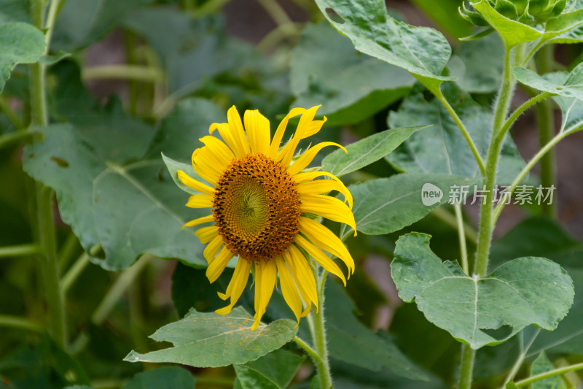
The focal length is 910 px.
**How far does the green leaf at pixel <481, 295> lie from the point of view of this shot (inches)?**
Somewhere near 23 inches.

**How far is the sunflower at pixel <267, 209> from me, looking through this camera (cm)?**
Depth: 58 centimeters.

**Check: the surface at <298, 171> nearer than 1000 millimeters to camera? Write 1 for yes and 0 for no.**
1

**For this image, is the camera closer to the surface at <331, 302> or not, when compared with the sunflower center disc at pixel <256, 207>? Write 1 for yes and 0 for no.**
0

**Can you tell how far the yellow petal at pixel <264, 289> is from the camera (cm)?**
59 centimeters.

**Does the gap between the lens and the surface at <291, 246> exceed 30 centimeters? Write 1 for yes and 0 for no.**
1

